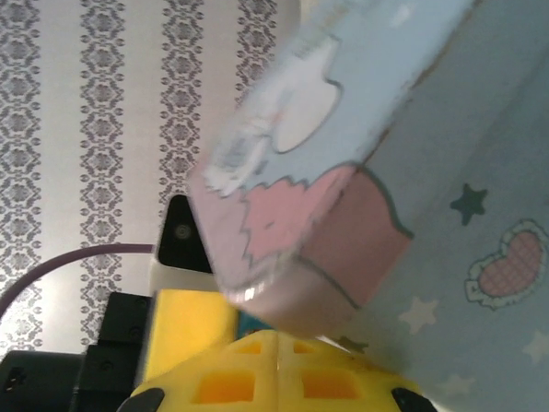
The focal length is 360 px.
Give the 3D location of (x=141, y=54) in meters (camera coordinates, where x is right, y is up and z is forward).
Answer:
(-0.235, 0.267, 0.642)

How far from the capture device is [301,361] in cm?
7.3

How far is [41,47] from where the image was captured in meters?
0.615

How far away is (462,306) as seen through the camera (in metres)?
0.066

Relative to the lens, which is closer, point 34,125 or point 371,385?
point 371,385

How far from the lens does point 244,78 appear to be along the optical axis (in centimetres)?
67.3

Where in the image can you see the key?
(331, 342)

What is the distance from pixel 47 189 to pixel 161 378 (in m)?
0.680

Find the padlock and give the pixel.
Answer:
(247, 327)

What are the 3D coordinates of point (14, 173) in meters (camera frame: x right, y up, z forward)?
(-0.447, 0.055, 0.621)

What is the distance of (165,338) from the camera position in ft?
0.394

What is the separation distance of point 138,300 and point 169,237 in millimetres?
38

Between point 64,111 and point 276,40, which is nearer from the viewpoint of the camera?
point 64,111

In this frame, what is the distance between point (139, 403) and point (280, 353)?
0.096ft

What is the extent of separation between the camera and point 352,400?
0.198 ft

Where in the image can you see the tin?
(426,170)

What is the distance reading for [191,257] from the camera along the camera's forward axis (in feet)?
0.661

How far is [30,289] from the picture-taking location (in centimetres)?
63.8

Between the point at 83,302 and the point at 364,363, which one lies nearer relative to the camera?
the point at 364,363
